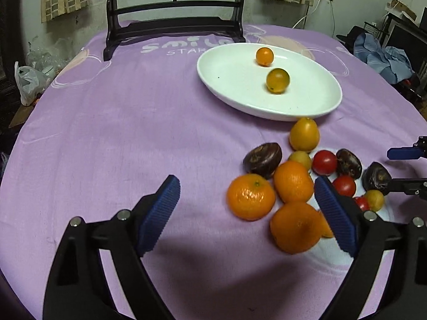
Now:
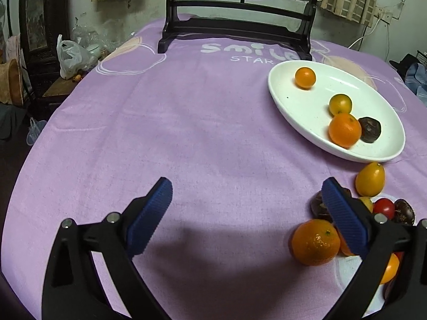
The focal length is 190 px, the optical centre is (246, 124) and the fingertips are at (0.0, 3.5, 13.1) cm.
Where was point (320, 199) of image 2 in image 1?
[250, 156]
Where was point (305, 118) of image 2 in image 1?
[236, 92]
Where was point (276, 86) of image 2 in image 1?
[206, 69]
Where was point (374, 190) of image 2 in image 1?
[309, 143]
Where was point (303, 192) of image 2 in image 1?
[236, 154]
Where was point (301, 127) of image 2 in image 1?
[231, 100]
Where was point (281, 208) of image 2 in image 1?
[215, 171]
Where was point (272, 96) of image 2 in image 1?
[201, 78]
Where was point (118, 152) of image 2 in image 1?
[75, 151]
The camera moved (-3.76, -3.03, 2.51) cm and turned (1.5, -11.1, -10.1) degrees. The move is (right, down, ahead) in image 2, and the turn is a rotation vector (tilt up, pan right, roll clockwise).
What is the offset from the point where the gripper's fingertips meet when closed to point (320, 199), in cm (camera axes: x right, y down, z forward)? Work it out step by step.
In image 1: (250, 156)
Lens distortion: too large to triangulate
Depth by eye ≈ 16.1 cm
Right of the camera ≈ 7.1 cm
Down from the camera ≈ 7.1 cm
From the fingertips = (right, down, depth) - fingertips = (7.1, 7.1, 16.1) - (0.0, 3.5, 13.1) = (7.1, 3.6, 3.0) cm
Would the fingertips close on that exact spot? no
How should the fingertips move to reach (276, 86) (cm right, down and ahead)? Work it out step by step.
In image 1: (206, 69)
Lens distortion: too large to triangulate
Depth by eye ≈ 29.1 cm
Right of the camera ≈ 4.8 cm
Down from the camera ≈ -6.1 cm
From the fingertips = (right, down, depth) - fingertips = (4.8, -6.1, 29.1) - (0.0, 3.5, 13.1) = (4.8, -9.6, 16.0) cm
Would the fingertips close on that exact spot? no
